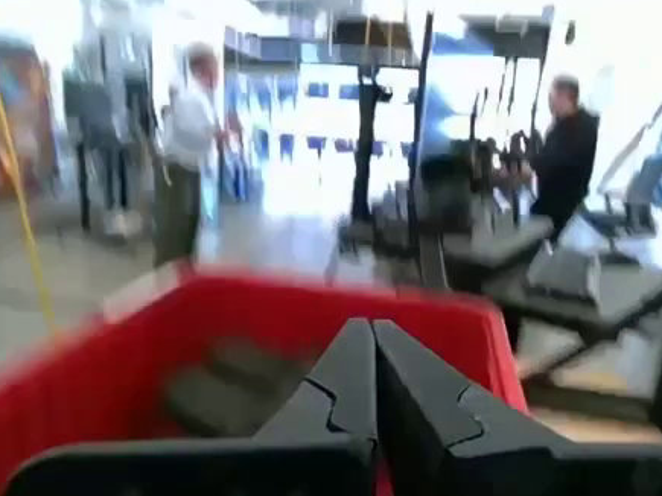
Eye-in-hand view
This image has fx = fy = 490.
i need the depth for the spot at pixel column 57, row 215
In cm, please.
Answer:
479.0 centimeters
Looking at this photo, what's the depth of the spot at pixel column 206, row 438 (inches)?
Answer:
20.4 inches
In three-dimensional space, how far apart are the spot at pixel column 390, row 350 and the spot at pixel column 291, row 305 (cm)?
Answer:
59.1 centimeters
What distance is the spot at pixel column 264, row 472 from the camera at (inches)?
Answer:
1.4 inches
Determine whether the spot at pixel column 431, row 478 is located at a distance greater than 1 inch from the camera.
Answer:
Yes
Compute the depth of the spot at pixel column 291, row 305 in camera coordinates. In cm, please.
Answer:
67.3 centimeters
